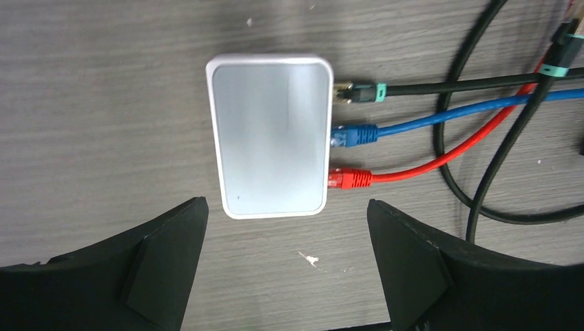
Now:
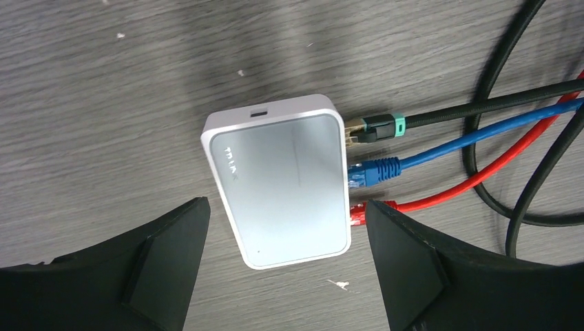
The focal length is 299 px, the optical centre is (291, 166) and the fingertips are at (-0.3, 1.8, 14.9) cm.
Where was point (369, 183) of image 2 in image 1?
[348, 144]
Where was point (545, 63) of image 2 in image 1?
[504, 61]
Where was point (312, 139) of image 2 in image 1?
[303, 87]
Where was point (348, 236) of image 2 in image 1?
[324, 197]
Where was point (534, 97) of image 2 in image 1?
[495, 83]
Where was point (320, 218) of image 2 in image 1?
[300, 172]
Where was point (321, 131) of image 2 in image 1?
[313, 80]
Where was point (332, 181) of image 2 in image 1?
[316, 132]
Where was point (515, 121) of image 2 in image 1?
[479, 106]
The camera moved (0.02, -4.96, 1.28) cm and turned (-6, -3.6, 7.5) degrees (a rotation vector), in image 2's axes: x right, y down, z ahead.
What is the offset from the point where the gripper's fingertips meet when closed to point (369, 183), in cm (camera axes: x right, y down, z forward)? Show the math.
In image 1: (348, 144)
Lens distortion: small
With the camera's turn undone = (348, 144) rotated by (6, 3.6, -7.5) degrees = (363, 103)
Shift in y = 103 − 183 = -80 px
Pixels from centre = 103 − 166 = -63 px
Depth = (focal length × move down − pixels from centre × move ahead) / shift = (299 × (-4.96) − (-63) × 1.28) / (-80) = (-1483.04 − (-80.64)) / (-80) = -1402.4 / (-80) = 17.5 cm
Right of the camera = (x − centre x) × depth / focal length = (369 − 291) × 17.5 / 299 = 4.6 cm
Down from the camera = (y − centre y) × depth / focal length = (183 − 166) × 17.5 / 299 = 1.0 cm
Offset = (right, down, depth) − fingertips = (4.6, 1.0, 17.5) − (-0.3, 1.8, 14.9) = (4.9, -0.8, 2.6) cm
Would the fingertips close on that exact spot? no
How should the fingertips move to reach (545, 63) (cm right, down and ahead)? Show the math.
In image 1: (504, 61)
Lens distortion: small
With the camera's turn undone = (504, 61) rotated by (6, 3.6, -7.5) degrees = (526, -13)
Shift in y = -13 − 63 = -76 px
Pixels from centre = -13 − 166 = -179 px
Depth = (focal length × move down − pixels from centre × move ahead) / shift = (299 × (-4.96) − (-179) × 1.28) / (-76) = (-1483.04 − (-229.12)) / (-76) = -1253.92 / (-76) = 16.5 cm
Right of the camera ≈ 14.2 cm
Down from the camera ≈ -5.7 cm
Offset = (right, down, depth) − fingertips = (14.2, -5.7, 16.5) − (-0.3, 1.8, 14.9) = (14.5, -7.5, 1.6) cm
Would the fingertips close on that exact spot? no
